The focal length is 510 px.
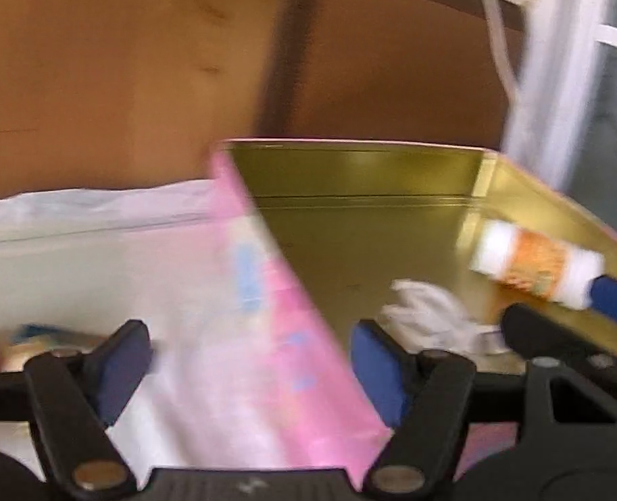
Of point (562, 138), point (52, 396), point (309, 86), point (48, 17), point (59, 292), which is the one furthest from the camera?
point (562, 138)

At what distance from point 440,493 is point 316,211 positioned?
0.41 meters

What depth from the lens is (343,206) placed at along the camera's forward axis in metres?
0.49

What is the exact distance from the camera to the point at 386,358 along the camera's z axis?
0.12 m

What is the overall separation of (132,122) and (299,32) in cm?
18.0

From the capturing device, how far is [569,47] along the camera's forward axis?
55.2cm

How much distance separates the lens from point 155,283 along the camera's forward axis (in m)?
0.34

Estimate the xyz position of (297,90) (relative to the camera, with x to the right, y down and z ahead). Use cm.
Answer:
(-0.9, -15.6, 47.9)

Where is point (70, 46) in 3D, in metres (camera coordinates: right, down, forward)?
(-0.199, -0.172, 0.368)

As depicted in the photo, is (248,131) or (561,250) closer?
(561,250)

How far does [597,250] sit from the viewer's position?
39.9 cm

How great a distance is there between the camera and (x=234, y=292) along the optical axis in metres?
0.34

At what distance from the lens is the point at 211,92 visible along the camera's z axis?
458mm

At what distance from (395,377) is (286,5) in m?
0.41

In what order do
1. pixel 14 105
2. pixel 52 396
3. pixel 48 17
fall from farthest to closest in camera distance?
pixel 14 105 → pixel 48 17 → pixel 52 396

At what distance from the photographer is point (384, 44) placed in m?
0.49

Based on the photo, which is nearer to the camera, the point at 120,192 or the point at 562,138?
the point at 120,192

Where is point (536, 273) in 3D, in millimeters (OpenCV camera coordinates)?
(172, 19, 354)

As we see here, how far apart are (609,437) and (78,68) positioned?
17.43 inches

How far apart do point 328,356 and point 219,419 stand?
0.08 meters

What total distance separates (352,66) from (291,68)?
6.6 centimetres

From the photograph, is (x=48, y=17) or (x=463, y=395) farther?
(x=48, y=17)

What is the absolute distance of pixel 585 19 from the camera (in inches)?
20.49
